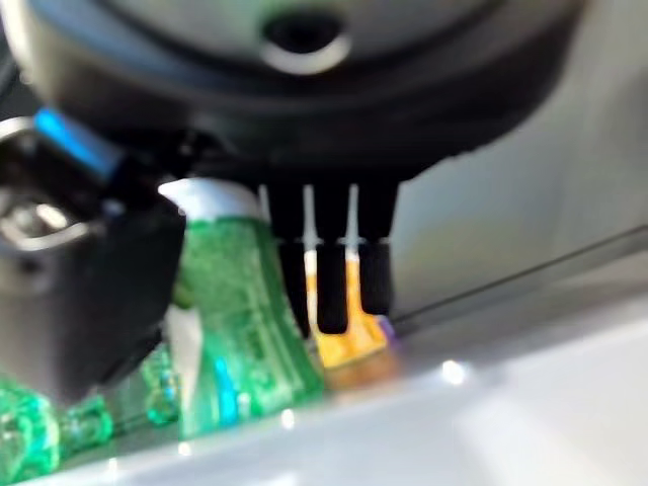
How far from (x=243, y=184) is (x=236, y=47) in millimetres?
33

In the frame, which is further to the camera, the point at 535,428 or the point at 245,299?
the point at 245,299

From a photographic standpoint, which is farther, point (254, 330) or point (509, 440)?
point (254, 330)

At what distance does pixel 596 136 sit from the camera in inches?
7.95

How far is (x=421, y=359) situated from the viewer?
116 mm

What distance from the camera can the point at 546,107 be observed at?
0.703 ft

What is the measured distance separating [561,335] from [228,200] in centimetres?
9.3

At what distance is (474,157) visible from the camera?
23.4cm

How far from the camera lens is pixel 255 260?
0.081 meters

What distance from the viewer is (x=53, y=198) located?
0.042 meters

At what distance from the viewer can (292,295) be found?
0.340 feet

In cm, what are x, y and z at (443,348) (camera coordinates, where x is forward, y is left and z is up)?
(13.2, -5.2, -4.1)

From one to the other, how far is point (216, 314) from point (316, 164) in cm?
4.3

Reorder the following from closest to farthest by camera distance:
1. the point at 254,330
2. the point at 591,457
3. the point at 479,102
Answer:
the point at 591,457 → the point at 479,102 → the point at 254,330

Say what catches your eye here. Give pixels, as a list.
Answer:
- green can (239, 315)

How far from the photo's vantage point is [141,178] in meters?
0.049

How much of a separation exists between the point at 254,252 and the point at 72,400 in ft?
0.161

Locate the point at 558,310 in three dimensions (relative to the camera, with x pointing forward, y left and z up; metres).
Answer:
(0.127, -0.098, -0.024)
